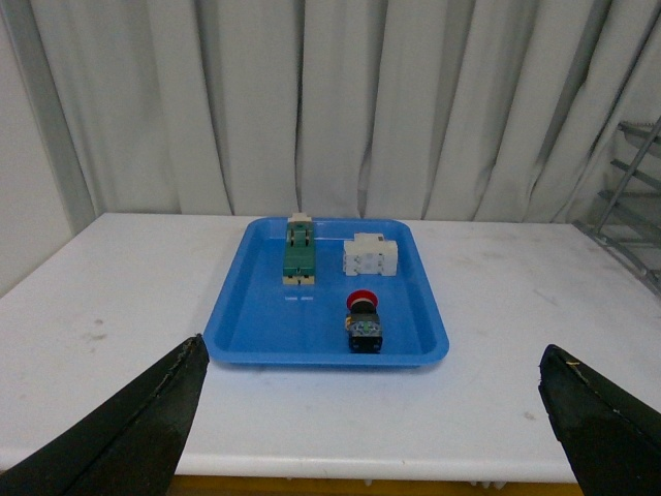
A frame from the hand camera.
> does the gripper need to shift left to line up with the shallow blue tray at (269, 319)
Yes.
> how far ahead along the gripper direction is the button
The button: 0.287 metres.
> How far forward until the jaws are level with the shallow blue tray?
Around 0.324 metres to go.
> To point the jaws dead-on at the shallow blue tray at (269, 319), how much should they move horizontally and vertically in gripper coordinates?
Move the gripper 0.084 metres left and 0.256 metres down.
